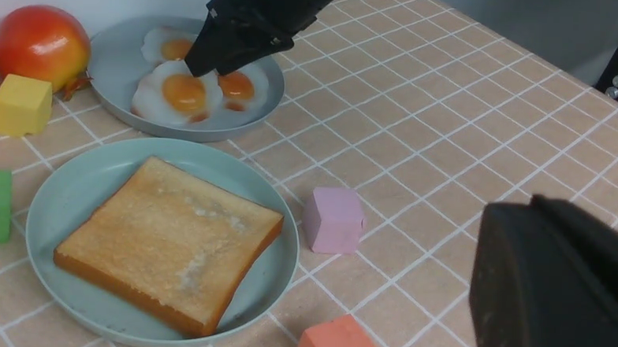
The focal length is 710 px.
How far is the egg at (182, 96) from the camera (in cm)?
63.9
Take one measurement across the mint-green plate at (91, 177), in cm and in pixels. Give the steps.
True size ~ 19.1 cm
Edge pixels: (27, 243), (299, 243)
Size in the image = 299 - 27 = 272 px
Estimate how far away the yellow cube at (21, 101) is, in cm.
56.8
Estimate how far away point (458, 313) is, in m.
0.53
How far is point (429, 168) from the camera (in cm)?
68.9
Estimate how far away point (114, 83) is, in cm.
65.6
